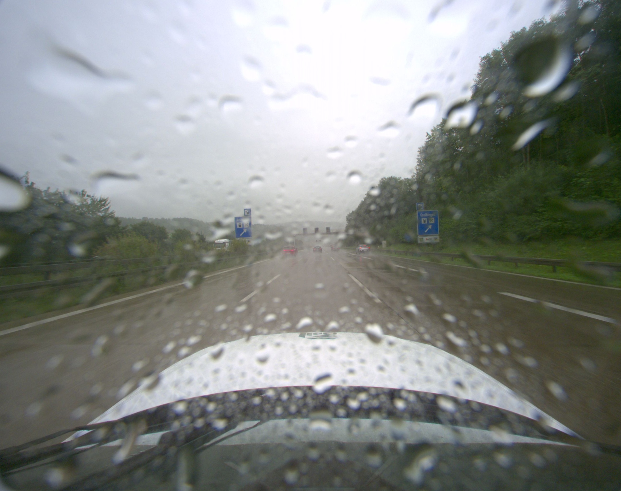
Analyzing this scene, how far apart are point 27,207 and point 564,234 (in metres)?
47.3

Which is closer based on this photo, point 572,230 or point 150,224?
point 572,230

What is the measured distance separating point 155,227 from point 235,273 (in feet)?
97.0

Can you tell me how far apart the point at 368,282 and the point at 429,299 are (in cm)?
331

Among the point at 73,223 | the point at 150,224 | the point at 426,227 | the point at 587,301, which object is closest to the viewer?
the point at 587,301

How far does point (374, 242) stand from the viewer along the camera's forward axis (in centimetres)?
5770

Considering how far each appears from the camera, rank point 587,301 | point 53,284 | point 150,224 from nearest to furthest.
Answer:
point 587,301, point 53,284, point 150,224

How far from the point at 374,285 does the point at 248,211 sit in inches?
857

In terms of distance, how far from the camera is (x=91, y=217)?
3493 centimetres

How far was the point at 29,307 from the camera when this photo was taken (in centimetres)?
562

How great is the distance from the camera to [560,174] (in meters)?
15.5

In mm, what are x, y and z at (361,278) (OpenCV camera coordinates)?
(2133, 1523, 10542)

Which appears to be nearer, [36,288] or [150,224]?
[36,288]

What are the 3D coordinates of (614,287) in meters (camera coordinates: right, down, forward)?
(9.75, 1.40, 7.56)

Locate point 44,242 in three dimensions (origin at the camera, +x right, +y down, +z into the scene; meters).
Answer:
(-31.51, -0.19, 27.08)

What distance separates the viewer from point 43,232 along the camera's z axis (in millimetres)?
26225

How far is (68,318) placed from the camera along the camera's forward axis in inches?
212

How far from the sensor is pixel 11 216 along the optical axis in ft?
75.9

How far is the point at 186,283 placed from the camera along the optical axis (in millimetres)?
10466

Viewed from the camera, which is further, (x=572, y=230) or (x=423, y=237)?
(x=423, y=237)

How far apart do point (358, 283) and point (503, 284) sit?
16.9ft

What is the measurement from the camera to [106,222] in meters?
33.0

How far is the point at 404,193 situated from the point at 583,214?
1510cm
